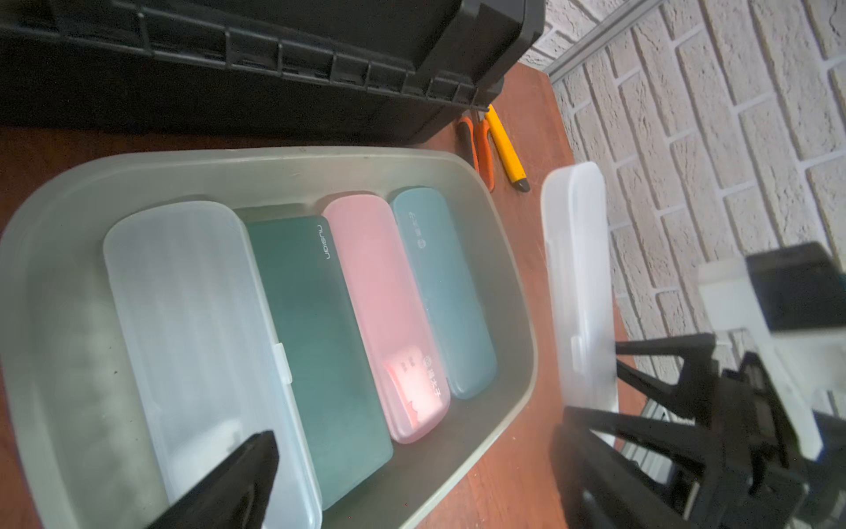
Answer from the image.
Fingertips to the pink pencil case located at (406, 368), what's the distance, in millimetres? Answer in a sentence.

Right now, the pink pencil case located at (406, 368) is 189 millimetres from the gripper tips.

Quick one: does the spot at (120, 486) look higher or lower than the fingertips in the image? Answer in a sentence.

The spot at (120, 486) is lower in the image.

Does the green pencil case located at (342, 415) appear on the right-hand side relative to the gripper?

no

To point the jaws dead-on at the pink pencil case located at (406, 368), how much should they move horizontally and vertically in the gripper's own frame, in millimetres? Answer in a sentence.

The alignment correction needed for the pink pencil case located at (406, 368) in the gripper's own frame is 9 millimetres left and 114 millimetres down.

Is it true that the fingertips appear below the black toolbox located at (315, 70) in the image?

Yes.

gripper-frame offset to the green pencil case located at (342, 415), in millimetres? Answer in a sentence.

In the gripper's frame, the offset from the fingertips to the green pencil case located at (342, 415) is 57 millimetres left, 105 millimetres down and 93 millimetres forward.

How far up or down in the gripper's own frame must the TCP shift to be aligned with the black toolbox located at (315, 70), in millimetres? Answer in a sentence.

For the arm to point straight at the black toolbox located at (315, 70), its up/down shift in gripper coordinates is 110 millimetres up.

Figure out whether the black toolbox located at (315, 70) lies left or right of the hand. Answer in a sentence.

With the gripper as reference, the black toolbox located at (315, 70) sits to the left.

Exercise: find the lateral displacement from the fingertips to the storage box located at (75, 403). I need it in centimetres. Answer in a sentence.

The lateral offset of the storage box located at (75, 403) from the gripper fingertips is 15.1 centimetres left.

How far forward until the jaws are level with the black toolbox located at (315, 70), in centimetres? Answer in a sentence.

Measured along the approach axis, the fingertips are short of the black toolbox located at (315, 70) by 15.5 centimetres.

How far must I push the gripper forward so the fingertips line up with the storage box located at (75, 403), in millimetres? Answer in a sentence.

The gripper's remaining advance to be level with the storage box located at (75, 403) is 30 millimetres.

